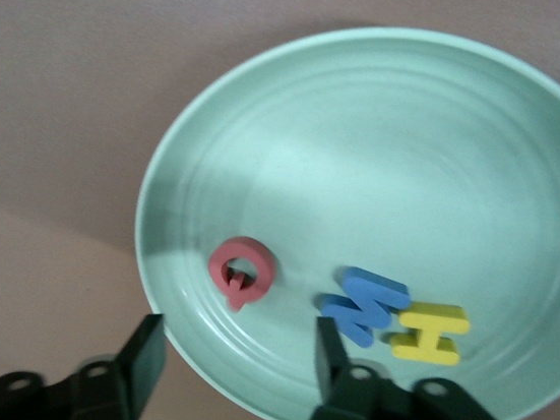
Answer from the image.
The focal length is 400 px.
Looking at the gripper, is the mint green plate at (414, 157) off to its left or its right? Answer in JSON. -> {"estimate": "right"}
Up or down, and how much, to bring the fingers in line with the mint green plate at (414, 157) in the wrist camera picture in cm? Answer in JSON. Use signs: + is up. -> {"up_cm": 7.9}
Forward distance along the gripper's pointing direction, fingertips to the mint green plate at (414, 157) in cm? Answer in JSON. -> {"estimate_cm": 0.6}
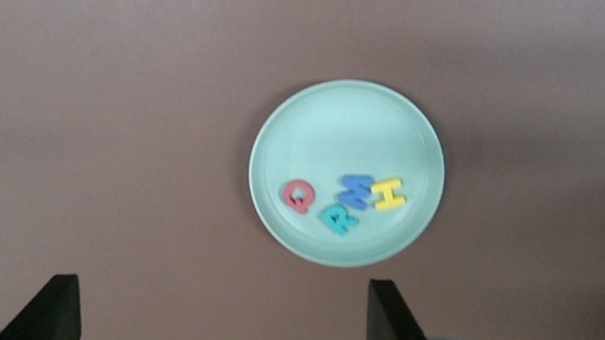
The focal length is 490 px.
Looking at the gripper, is the mint green plate at (342, 127) off to its left or its right? Answer in JSON. -> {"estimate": "right"}
Up or down, and how much, to bring the fingers in line with the mint green plate at (342, 127) in the wrist camera picture in cm? Answer in JSON. Positive means up. -> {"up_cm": 2.3}
Forward distance along the gripper's pointing direction, fingertips to the mint green plate at (342, 127) in cm? Answer in JSON. -> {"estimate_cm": 35.5}
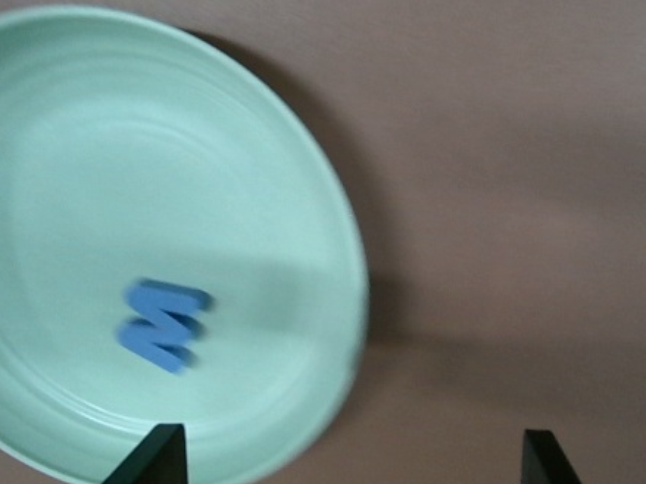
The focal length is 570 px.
Looking at the gripper, is the mint green plate at (97, 153) off to its left or its right? Answer in JSON. -> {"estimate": "left"}
Up or down, and how much, to bring the fingers in line with the mint green plate at (97, 153) in the wrist camera picture in cm? Answer in JSON. Positive means up. -> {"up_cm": 9.2}
Forward distance along the gripper's pointing direction, fingertips to the mint green plate at (97, 153) in cm? Answer in JSON. -> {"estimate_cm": 7.0}
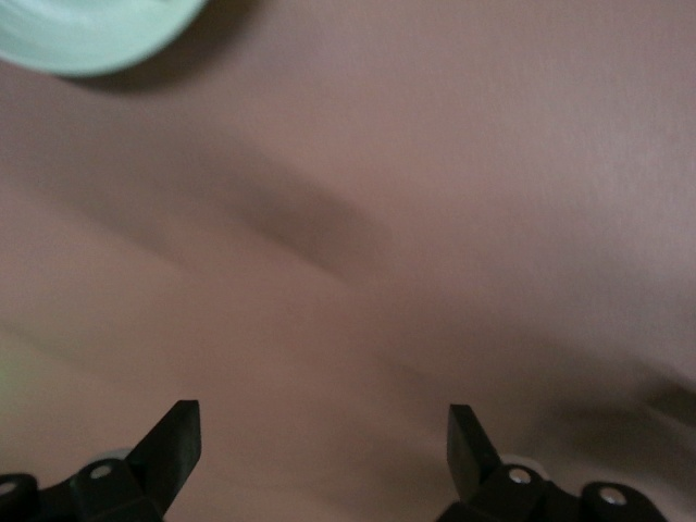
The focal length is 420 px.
Looking at the gripper, is the pale mint green plate at (59, 37) off to its left or its right? Answer in JSON. -> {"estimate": "left"}
Up or down, and how much, to bring the fingers in line with the pale mint green plate at (59, 37) in the wrist camera picture in cm? Answer in JSON. Count up as positive. -> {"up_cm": 17.3}
Forward distance along the gripper's pointing direction, fingertips to the pale mint green plate at (59, 37) in cm? Answer in JSON. -> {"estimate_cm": 6.4}
